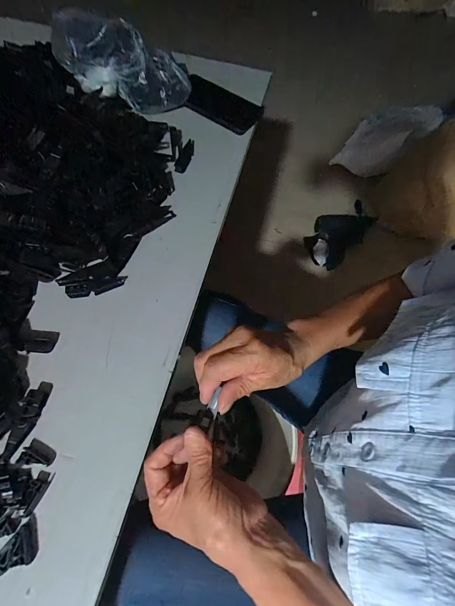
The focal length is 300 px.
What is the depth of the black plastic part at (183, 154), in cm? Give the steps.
Endpoints: (190, 139), (180, 173)
Actual size ≈ 5.8 cm
Size in pixels = √((190 - 180)² + (173 - 139)²) = 35 px
Distance = focal length · actual size / size in pixels = 300 · 5.8 / 35 = 49.7 cm
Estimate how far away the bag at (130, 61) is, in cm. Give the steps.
Endpoints: (50, 32), (190, 91)
Actual size ≈ 23.9 cm
Size in pixels = √((190 - 50)² + (91 - 32)²) = 152 px
Distance = focal length · actual size / size in pixels = 300 · 23.9 / 152 = 47.2 cm
